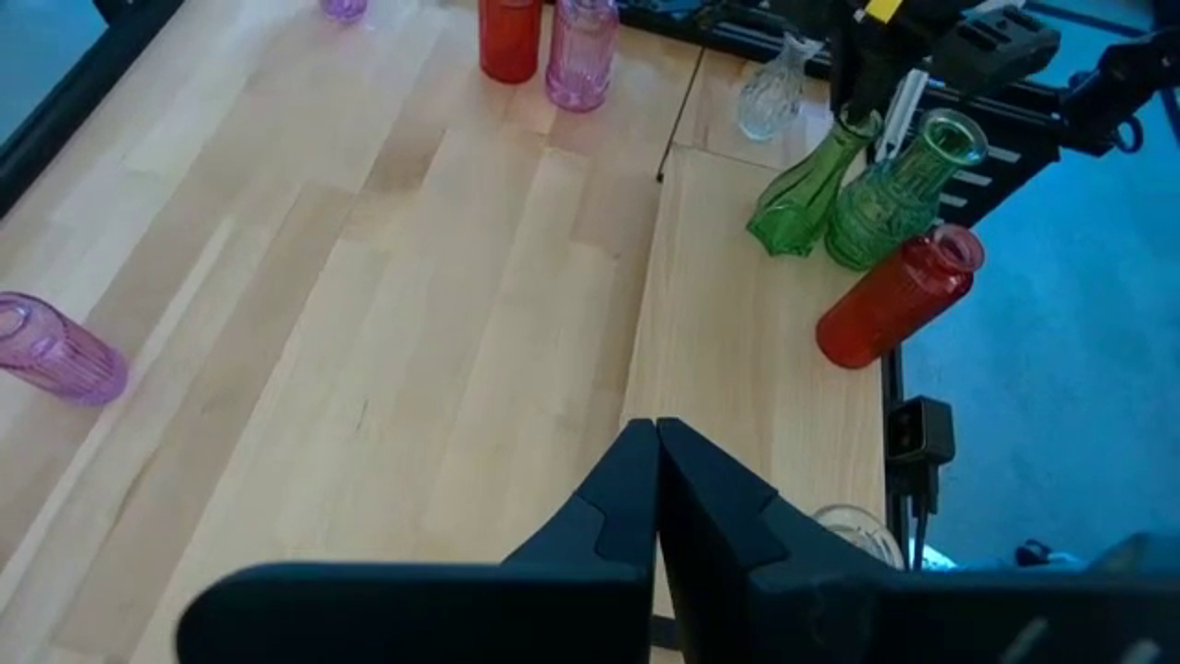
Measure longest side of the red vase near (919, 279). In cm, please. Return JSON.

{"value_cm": 13.2}

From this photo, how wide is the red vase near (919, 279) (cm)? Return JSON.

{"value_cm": 4.9}

